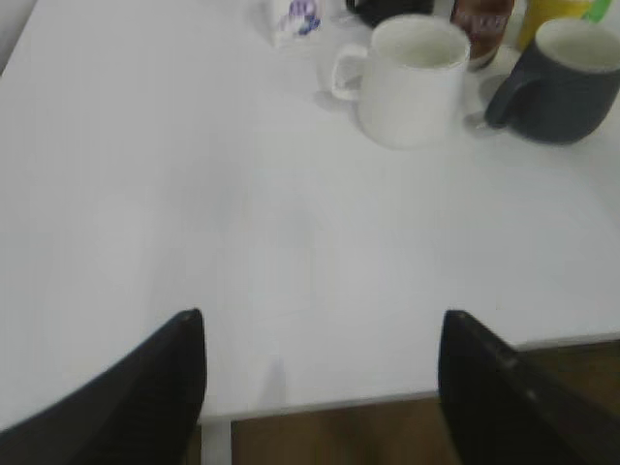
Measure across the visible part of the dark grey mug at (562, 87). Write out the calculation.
Real span ≈ 9.0 cm
Edges: (519, 58), (605, 115)
Apparent span = √((605 - 519)² + (115 - 58)²) = 103 px
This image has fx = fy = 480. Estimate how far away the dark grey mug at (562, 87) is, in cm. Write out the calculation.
Depth = focal length · real span / apparent span = 480 · 9.0 / 103 = 41.9 cm
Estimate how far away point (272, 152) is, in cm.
43.3
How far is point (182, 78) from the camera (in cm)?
50.0
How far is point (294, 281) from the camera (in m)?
0.349
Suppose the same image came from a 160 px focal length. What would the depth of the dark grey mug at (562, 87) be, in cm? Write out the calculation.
Depth = focal length · real span / apparent span = 160 · 9.0 / 103 = 14.0 cm
